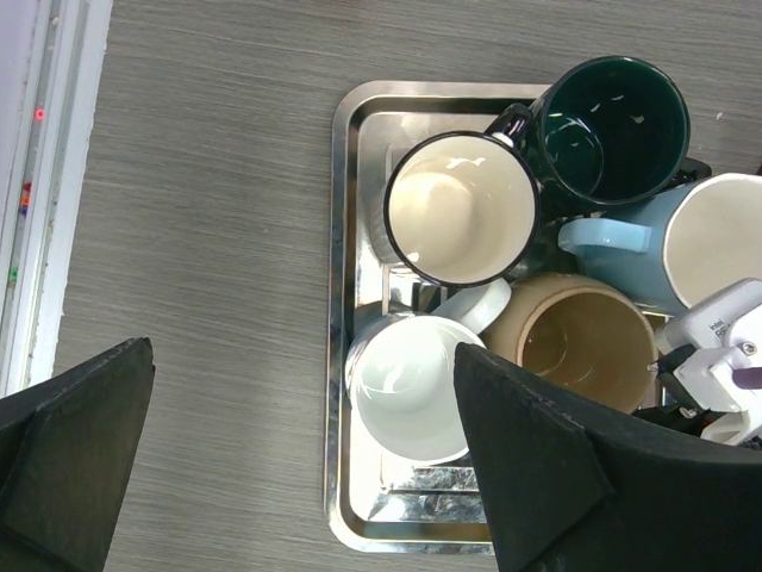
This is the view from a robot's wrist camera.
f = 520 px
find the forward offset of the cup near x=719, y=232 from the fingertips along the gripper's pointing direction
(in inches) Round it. ~5 in
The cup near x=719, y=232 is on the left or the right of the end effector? right
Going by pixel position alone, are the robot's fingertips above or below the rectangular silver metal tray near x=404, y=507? above
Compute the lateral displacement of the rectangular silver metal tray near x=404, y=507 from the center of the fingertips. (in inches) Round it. right 3 in
